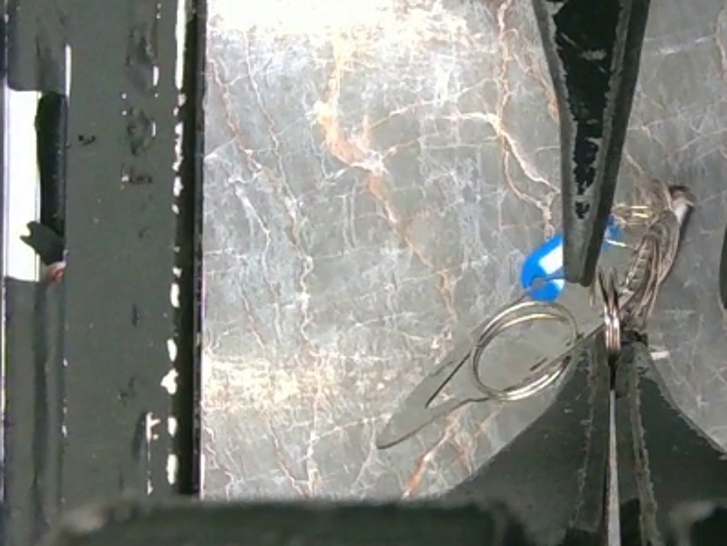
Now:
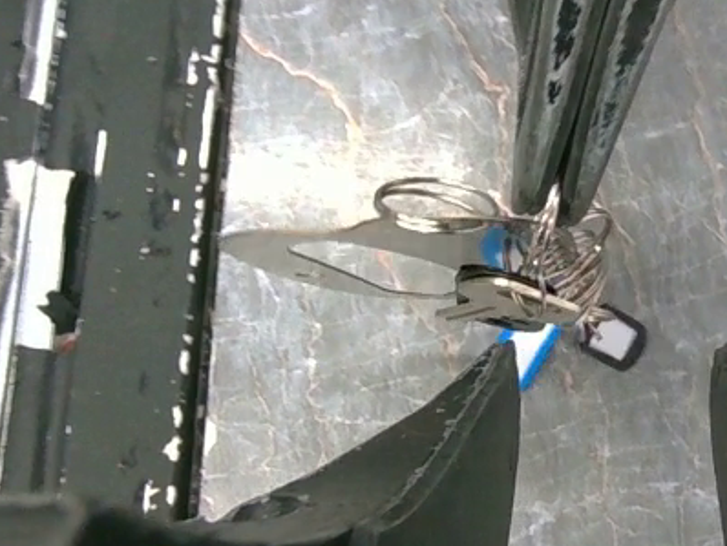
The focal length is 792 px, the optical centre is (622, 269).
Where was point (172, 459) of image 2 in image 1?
[170, 391]
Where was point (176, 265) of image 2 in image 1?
[159, 195]
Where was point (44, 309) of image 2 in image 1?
[27, 240]
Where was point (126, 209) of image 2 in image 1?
[102, 133]
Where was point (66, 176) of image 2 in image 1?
[34, 97]
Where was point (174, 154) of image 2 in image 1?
[147, 72]
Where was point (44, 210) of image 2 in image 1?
[15, 136]
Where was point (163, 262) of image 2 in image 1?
[145, 191]
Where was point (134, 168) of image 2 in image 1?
[106, 89]
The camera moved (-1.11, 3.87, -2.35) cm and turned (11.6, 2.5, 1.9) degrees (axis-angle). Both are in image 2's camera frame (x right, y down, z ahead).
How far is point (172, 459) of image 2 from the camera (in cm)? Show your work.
Match in image 1: (170, 391)
Lens distortion: small
Corrected for the turn = (170, 391) rotated by (-11.6, -2.5, -1.9) degrees = (103, 586)
Shift in y = 586 - 459 = 127 px
Pixels from centre = 586 - 269 = 317 px
Depth = (focal length × move down - pixels from centre × move ahead) / shift = (792 × 3.87 - 317 × (-2.35)) / 127 = (3065.04 - (-744.95)) / 127 = 3809.99 / 127 = 30.0 cm
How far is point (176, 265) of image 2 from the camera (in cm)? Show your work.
Match in image 1: (159, 195)
Lens distortion: small
Corrected for the turn = (159, 195) rotated by (-11.6, -2.5, -1.9) degrees = (110, 373)
Shift in y = 373 - 265 = 108 px
Pixels from centre = 373 - 269 = 104 px
Depth = (focal length × move down - pixels from centre × move ahead) / shift = (792 × 3.87 - 104 × (-2.35)) / 108 = (3065.04 - (-244.4)) / 108 = 3309.44 / 108 = 30.6 cm
